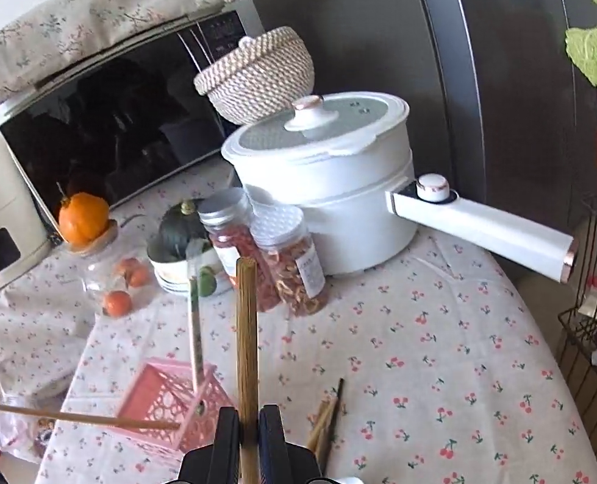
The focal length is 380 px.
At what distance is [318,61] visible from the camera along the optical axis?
773 millimetres

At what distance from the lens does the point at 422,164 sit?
0.672 meters

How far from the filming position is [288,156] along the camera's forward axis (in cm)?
37.3

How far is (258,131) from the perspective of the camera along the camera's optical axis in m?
0.475

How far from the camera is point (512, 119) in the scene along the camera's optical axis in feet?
1.769

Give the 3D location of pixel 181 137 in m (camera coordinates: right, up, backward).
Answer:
(-0.198, 0.191, -0.626)

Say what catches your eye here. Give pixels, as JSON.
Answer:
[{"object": "wooden chopstick", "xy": [247, 343]}]

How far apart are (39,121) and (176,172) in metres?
0.264

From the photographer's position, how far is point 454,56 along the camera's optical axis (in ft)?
1.570

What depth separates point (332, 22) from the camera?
2.159ft

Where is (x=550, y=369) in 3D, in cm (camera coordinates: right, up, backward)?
(24.5, -10.4, -28.6)

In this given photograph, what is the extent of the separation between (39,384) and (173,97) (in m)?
0.622

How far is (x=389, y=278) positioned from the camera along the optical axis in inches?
17.66

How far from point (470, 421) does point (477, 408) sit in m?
0.014

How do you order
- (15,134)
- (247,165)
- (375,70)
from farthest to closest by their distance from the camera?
(375,70), (15,134), (247,165)

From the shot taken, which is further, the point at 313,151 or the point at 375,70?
the point at 375,70

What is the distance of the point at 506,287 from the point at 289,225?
0.846 ft

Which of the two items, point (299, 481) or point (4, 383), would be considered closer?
point (299, 481)
